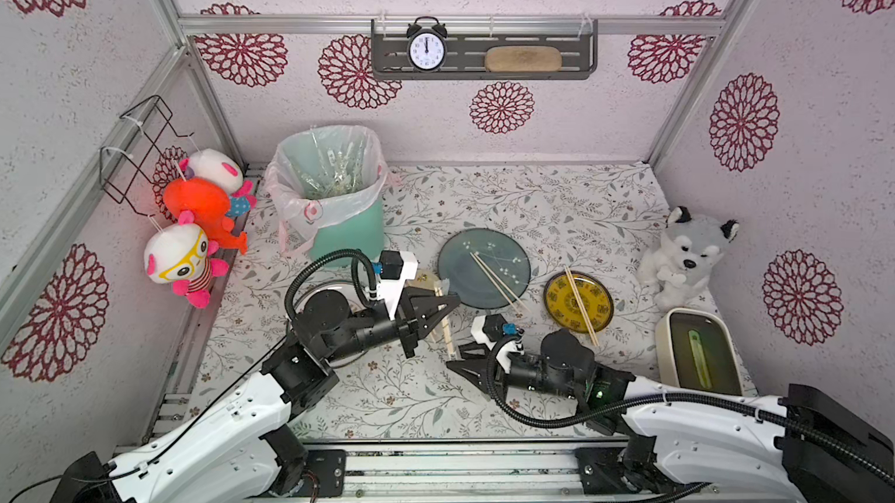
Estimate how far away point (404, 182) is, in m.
1.200
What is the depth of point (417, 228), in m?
1.101
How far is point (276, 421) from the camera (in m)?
0.533
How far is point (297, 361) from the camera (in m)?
0.578
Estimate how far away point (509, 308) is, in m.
0.942
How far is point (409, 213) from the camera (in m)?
1.135
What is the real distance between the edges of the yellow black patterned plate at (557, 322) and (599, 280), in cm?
14.2
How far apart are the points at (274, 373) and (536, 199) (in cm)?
81.3
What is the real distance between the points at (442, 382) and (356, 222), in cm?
35.9
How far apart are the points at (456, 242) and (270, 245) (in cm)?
45.8
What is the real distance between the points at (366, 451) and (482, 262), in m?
0.457
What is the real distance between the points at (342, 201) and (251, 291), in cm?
35.4
